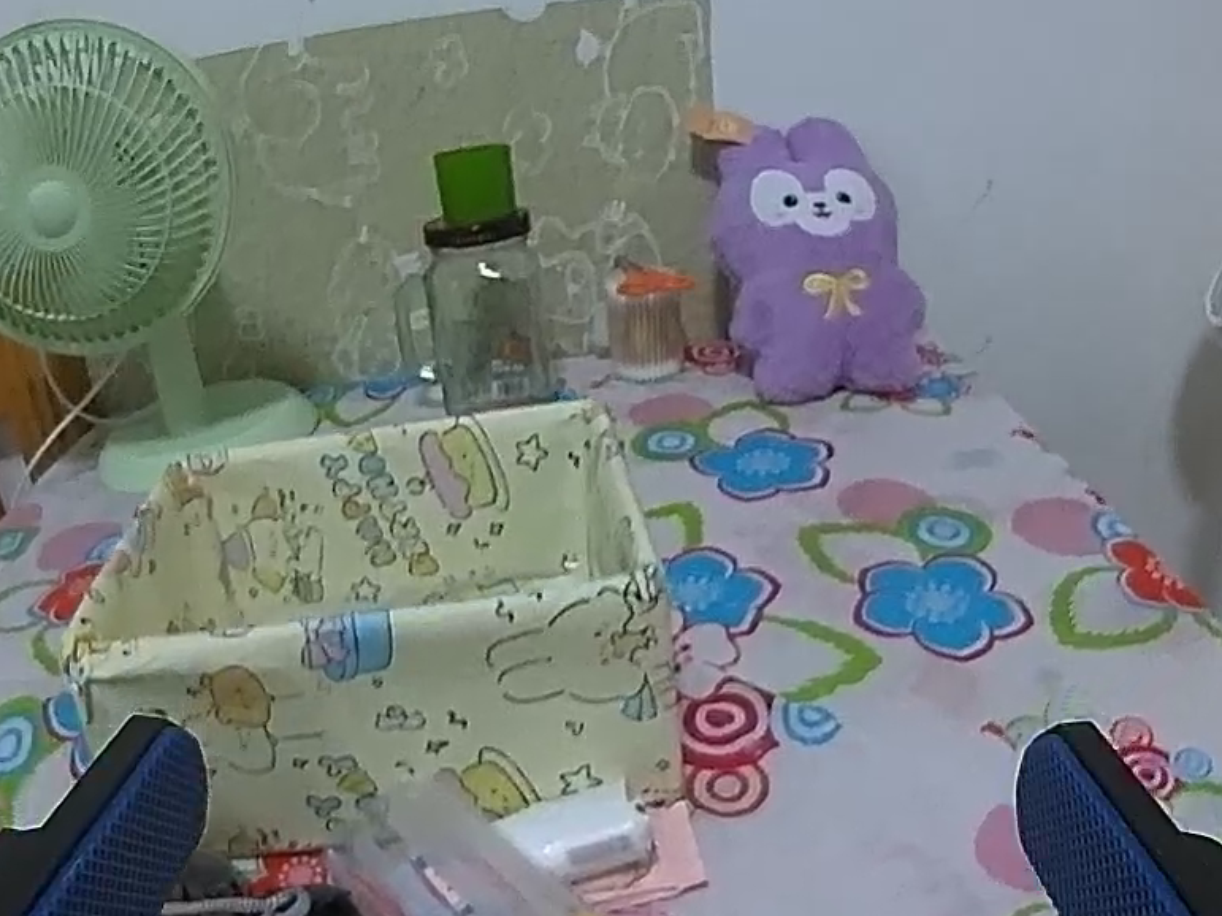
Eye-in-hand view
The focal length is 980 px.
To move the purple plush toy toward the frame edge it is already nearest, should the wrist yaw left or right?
left
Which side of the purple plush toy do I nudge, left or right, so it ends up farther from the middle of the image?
left
